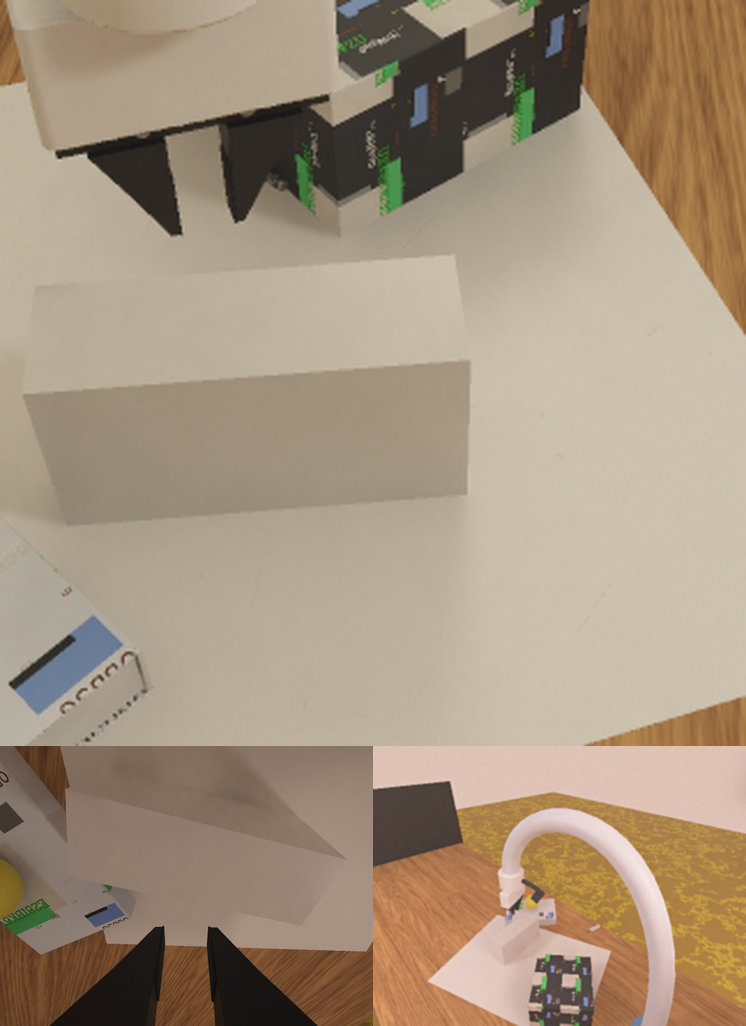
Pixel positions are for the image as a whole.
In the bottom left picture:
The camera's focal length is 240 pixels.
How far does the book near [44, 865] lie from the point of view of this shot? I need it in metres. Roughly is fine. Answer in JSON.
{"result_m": 0.22}

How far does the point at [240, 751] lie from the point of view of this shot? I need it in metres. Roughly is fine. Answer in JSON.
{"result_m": 0.19}

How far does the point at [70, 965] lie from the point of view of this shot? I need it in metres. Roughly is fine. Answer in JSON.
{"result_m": 0.34}

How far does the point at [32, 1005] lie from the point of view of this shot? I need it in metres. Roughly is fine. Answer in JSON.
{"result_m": 0.40}

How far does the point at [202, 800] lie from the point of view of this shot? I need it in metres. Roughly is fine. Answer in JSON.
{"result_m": 0.18}

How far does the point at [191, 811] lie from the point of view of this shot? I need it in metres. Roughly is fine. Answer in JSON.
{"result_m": 0.15}

